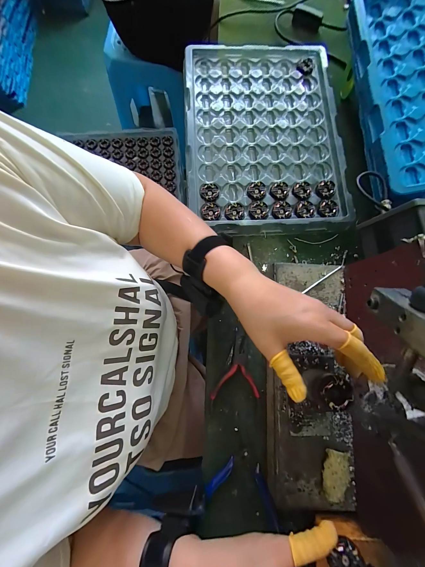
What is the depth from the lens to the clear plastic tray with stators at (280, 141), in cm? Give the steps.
Edge pixels: (269, 46), (269, 234)
Actual span parallel to the image plane ≈ 33.6 cm
Span in the image = 234 - 46 = 188 px
Focal length ≈ 230 px
Distance from the camera = focal length * actual span / span in the image = 230 * 33.6 / 188 = 41.1 cm
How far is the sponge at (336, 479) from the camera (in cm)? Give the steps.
Edge pixels: (334, 449), (334, 504)
Actual span parallel to the image plane ≈ 6.4 cm
Span in the image = 504 - 449 = 55 px
Distance from the camera = focal length * actual span / span in the image = 230 * 6.4 / 55 = 26.8 cm
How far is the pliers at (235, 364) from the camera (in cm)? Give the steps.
Edge pixels: (241, 328), (211, 401)
Actual span parallel to the image plane ≈ 11.5 cm
Span in the image = sqrt((241 - 211)^2 + (401 - 328)^2) = 79 px
Distance from the camera = focal length * actual span / span in the image = 230 * 11.5 / 79 = 33.5 cm
